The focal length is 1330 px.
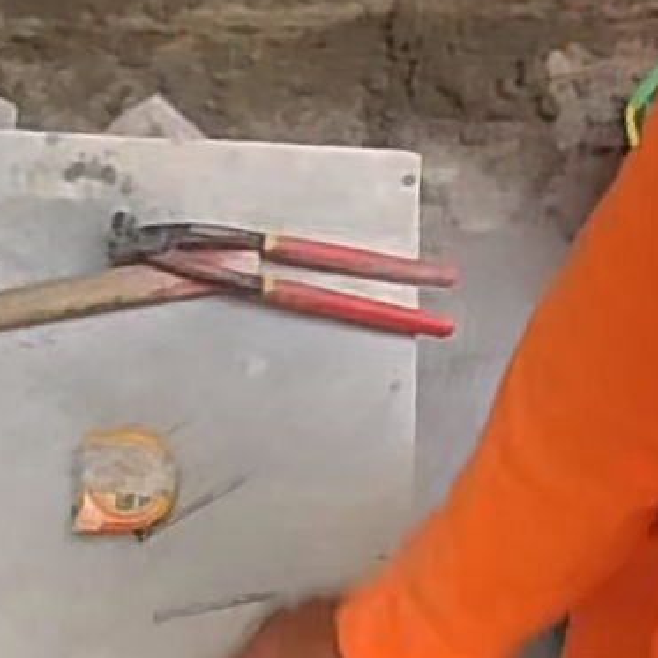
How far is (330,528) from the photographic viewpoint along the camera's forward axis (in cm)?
82.3

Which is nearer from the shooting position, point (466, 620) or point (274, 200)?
point (466, 620)

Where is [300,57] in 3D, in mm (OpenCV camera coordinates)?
(-33, -299, 1516)

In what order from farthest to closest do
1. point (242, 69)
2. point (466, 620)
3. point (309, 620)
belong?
point (242, 69)
point (309, 620)
point (466, 620)

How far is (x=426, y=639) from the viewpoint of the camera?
54.4 cm

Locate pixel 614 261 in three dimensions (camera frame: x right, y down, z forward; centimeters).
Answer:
(9.8, -2.2, 47.8)

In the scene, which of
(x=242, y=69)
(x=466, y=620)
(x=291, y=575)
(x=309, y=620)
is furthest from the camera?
(x=242, y=69)

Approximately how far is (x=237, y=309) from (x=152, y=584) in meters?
0.183

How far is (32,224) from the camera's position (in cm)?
86.2

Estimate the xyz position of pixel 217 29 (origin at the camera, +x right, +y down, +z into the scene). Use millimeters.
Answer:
(-124, -328, 1497)

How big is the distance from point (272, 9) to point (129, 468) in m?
0.834

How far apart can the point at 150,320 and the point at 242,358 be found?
0.064m

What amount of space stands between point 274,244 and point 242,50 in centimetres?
70.5

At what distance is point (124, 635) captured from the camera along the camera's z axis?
31.57 inches

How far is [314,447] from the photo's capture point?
0.835 metres

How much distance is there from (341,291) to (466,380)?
0.560 m

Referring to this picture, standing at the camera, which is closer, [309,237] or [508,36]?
[309,237]

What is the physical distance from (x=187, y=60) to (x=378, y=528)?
81.9 cm

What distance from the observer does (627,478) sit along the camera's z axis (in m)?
0.505

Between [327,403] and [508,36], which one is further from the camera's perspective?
[508,36]

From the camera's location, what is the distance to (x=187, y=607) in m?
0.808

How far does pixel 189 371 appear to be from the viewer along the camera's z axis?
2.771 feet

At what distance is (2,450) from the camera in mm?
823
